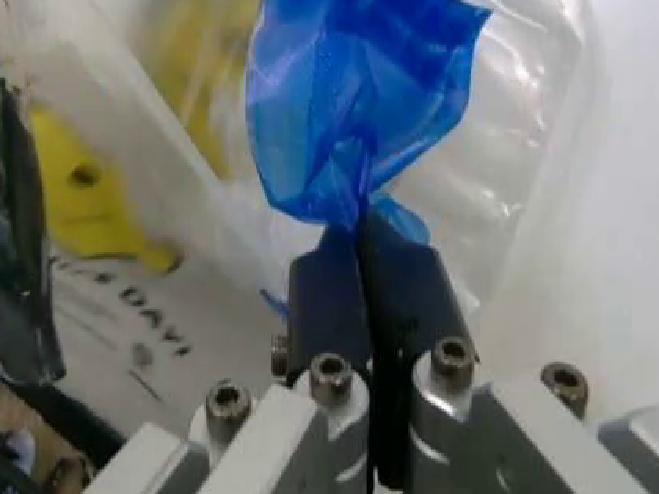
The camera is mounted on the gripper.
> Could you estimate how far the point at 171,63 is from the camera? Report lengths in m.
Around 0.31 m
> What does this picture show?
A gripper with black fingertips pinches a piece of shiny blue plastic, with clear plastic and a white surface bearing yellow shapes and black lettering behind it.
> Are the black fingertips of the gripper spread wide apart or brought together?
They are brought together.
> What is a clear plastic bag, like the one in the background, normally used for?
Holding or carrying things
